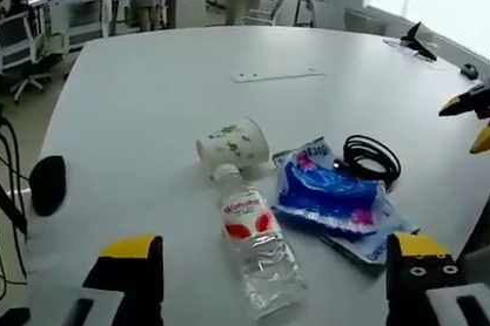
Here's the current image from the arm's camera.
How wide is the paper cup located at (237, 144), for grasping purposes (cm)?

5.9 cm

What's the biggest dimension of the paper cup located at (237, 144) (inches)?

3.5 in

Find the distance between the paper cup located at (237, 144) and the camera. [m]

0.315 m

